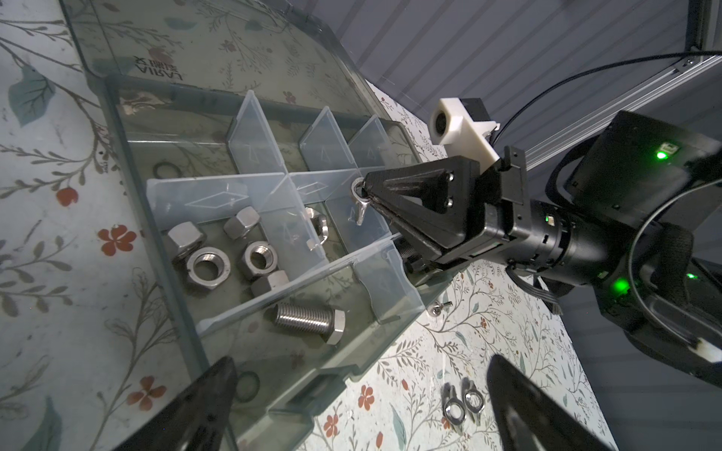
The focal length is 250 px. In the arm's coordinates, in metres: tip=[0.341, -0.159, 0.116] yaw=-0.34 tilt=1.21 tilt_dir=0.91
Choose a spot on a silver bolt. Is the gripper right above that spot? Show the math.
Silver bolt: at (324, 321)
Going straight down, the gripper lands at: (260, 389)
Offset right in the image ≈ 0.029 m
Offset up in the image ≈ 0.039 m
Image right, in the arm's axes = (cos(yaw), sin(yaw)) = (cos(-0.34), sin(-0.34)) = (0.943, -0.333)
Image up, in the arm's axes = (-sin(yaw), cos(yaw)) = (0.333, 0.943)
Move = offset right · image right + offset up · image up = 0.029 · (0.943, -0.333) + 0.039 · (0.333, 0.943) = (0.040, 0.027) m
Goal = tip + move = (0.341, -0.159) + (0.040, 0.027) = (0.381, -0.132) m
Distance to move = √(0.040² + 0.027²) = 0.048 m
Lined up (within 0.02 m)? 0.048 ≥ 0.02, so no
